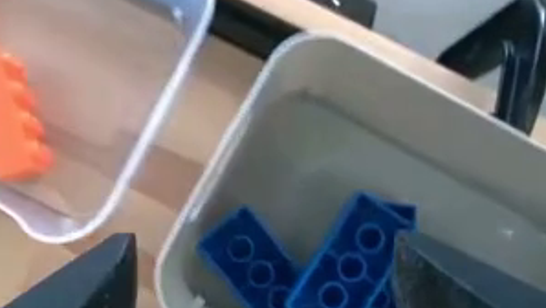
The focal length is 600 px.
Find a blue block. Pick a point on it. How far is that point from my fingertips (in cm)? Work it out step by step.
Where the fingertips would meet: at (272, 256), depth: about 10.9 cm
Blue block: at (237, 246), depth: about 29.9 cm
Ahead = object depth - fingertip depth = 29.9 - 10.9 = 19.0 cm
Right of the fingertips: about 0.1 cm
Down from the fingertips: about 2.7 cm
Distance = sqrt(ahead^2 + right^2 + down^2) = sqrt(19.0^2 + 0.1^2 + 2.7^2) = 19.2 cm
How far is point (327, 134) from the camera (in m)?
0.329
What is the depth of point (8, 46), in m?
0.335
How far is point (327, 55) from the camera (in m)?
0.271
